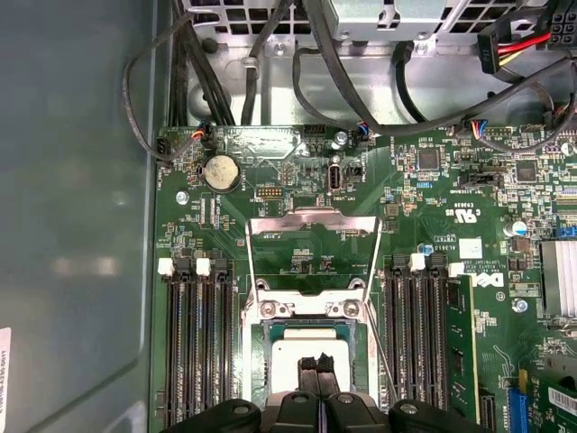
What distance separates the point at (547, 69) from the camera?
Options: 517 millimetres | 317 millimetres | 194 millimetres
=> 194 millimetres
Depth of the point at (113, 188) from the viewer?
Options: 78 millimetres | 169 millimetres | 36 millimetres
=> 169 millimetres
How far from the camera would you say the point at (228, 193) is?
Options: 459 millimetres | 2157 millimetres | 995 millimetres | 212 millimetres
=> 212 millimetres
How far off is the point at (468, 373) from whoever took this picture?
Options: 487 millimetres | 174 millimetres | 291 millimetres
=> 174 millimetres
